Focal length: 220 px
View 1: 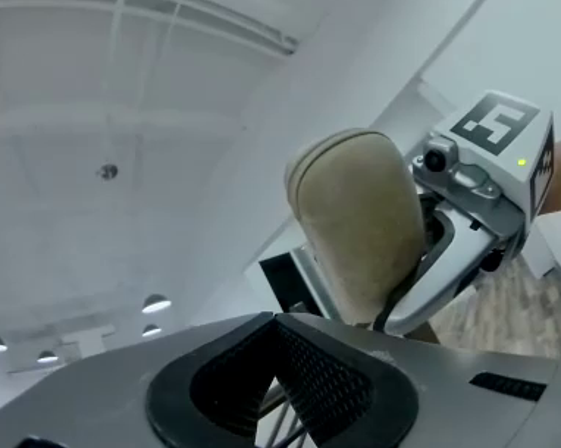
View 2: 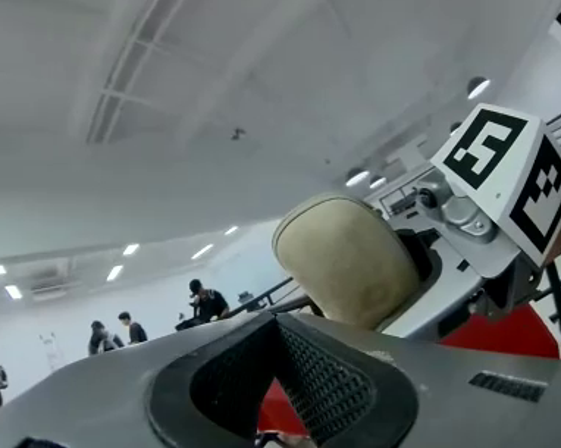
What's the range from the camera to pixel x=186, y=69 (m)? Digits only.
2.15
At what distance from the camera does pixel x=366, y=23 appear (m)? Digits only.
2.50
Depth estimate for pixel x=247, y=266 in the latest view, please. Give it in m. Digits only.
7.98
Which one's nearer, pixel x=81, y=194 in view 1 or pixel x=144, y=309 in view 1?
pixel x=81, y=194 in view 1
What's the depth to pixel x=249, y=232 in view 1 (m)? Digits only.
3.30
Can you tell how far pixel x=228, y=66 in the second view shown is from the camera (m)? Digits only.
2.42
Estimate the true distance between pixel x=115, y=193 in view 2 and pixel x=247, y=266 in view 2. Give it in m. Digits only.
6.10
